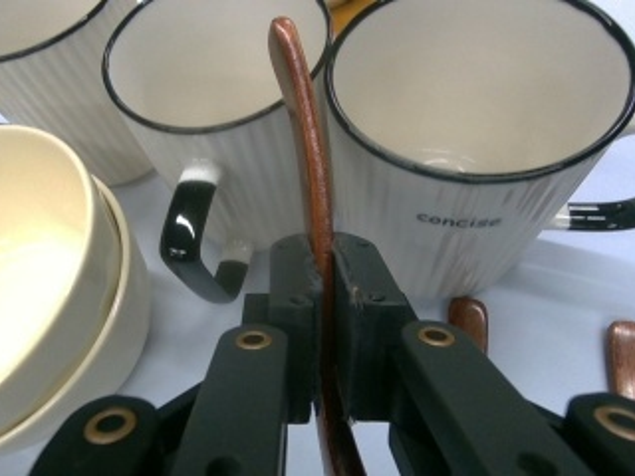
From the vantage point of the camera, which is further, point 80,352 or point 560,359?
point 560,359

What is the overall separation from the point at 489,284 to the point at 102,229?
0.158 m

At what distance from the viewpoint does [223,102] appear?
0.736 ft

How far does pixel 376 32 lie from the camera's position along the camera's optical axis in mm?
157

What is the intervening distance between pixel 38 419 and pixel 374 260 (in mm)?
118

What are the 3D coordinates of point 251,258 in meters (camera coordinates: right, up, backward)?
(-0.034, -0.011, -0.217)

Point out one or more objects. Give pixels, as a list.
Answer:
- slim brown wooden spoon (310,149)

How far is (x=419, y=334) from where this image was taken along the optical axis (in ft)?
0.238

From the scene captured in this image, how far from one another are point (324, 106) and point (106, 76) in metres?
0.080

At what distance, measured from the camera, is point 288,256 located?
9.5cm

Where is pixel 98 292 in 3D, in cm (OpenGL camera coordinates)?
(-7.1, -1.8, -13.4)

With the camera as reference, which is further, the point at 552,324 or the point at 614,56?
the point at 552,324

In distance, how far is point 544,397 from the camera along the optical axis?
17.9 centimetres

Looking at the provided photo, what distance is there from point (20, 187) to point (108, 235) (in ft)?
0.208

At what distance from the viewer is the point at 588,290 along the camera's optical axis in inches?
7.78

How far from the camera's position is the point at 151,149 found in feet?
0.491

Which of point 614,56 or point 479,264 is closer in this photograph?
point 614,56

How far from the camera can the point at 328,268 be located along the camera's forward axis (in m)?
0.093
